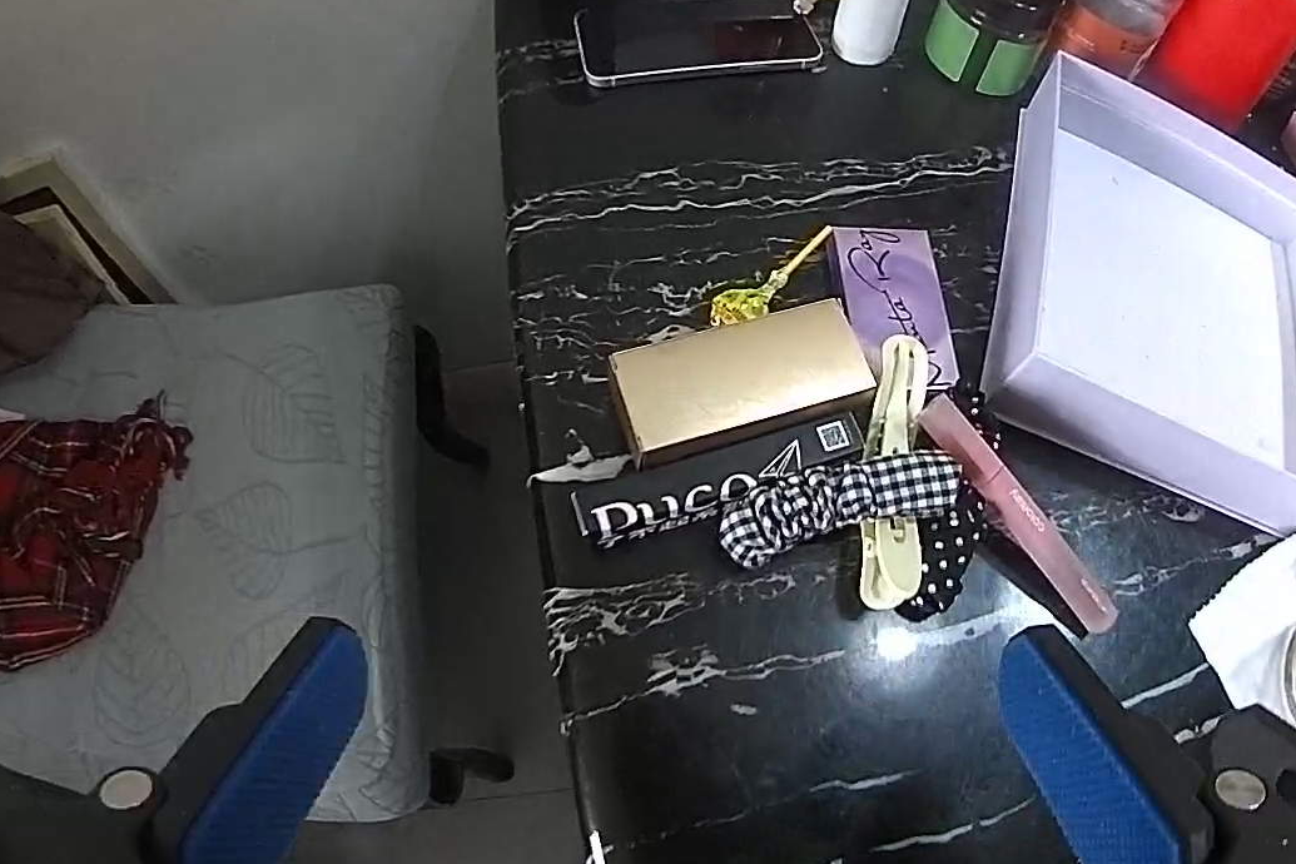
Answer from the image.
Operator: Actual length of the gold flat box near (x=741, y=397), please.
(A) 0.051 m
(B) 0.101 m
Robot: (B)
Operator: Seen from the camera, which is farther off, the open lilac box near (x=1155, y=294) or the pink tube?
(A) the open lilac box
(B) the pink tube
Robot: (A)
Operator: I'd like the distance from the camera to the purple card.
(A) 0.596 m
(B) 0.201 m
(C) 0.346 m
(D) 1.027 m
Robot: (C)
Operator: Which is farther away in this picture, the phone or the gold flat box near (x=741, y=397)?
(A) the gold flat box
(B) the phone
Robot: (B)
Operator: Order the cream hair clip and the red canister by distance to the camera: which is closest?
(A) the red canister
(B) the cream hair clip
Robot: (B)
